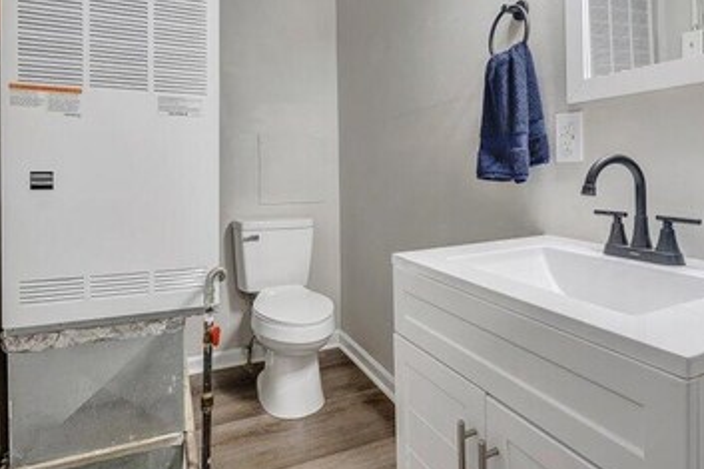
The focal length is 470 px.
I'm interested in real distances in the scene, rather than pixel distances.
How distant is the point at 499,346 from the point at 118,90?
3.94 feet

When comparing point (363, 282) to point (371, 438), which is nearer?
point (371, 438)

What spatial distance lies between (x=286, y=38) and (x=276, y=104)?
15.1 inches

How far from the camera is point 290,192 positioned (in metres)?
2.64

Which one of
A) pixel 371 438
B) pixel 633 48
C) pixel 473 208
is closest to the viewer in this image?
pixel 633 48

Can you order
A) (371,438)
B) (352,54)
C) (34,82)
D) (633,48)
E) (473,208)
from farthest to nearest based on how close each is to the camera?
(352,54) → (371,438) → (473,208) → (34,82) → (633,48)

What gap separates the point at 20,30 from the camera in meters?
1.19

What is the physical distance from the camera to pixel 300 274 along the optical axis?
250 cm

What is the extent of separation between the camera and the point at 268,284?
8.00 ft

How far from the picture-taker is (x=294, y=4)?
99.5 inches

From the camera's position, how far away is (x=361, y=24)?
7.54 ft

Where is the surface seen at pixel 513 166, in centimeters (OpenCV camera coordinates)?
(44, -19, 124)

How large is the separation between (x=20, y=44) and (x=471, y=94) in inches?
52.3

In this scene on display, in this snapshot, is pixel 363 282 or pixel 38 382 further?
pixel 363 282

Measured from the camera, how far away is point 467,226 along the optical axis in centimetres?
166

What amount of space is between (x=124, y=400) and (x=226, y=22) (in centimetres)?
183

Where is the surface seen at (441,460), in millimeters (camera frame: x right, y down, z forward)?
(189, 453, 1039)

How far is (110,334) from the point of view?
145 centimetres

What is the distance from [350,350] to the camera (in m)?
2.70

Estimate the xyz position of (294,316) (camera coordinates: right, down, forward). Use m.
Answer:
(-0.24, 0.32, 2.04)

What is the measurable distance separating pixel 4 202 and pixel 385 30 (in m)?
1.59

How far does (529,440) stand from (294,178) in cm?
206

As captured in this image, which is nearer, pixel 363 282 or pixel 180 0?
pixel 180 0
